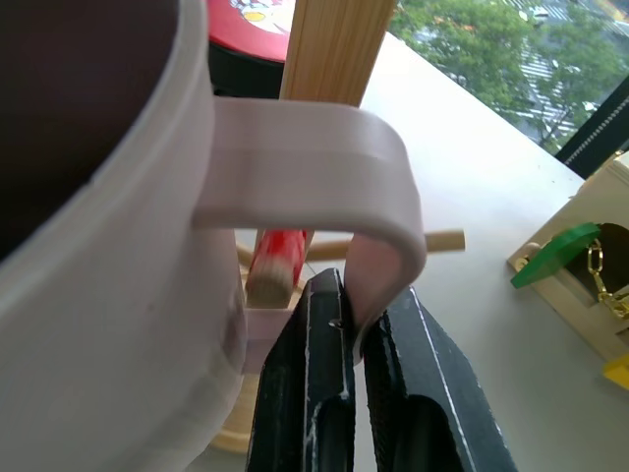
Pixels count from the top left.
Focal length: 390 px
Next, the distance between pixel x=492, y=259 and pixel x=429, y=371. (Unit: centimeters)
32.3 centimeters
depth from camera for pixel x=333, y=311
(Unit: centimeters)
7.2 centimeters
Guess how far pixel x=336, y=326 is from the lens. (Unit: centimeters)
6.9 centimeters
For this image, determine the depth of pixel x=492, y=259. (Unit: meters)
0.349 meters
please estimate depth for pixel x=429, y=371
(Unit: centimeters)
6.1 centimeters
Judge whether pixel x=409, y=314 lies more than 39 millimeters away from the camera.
yep
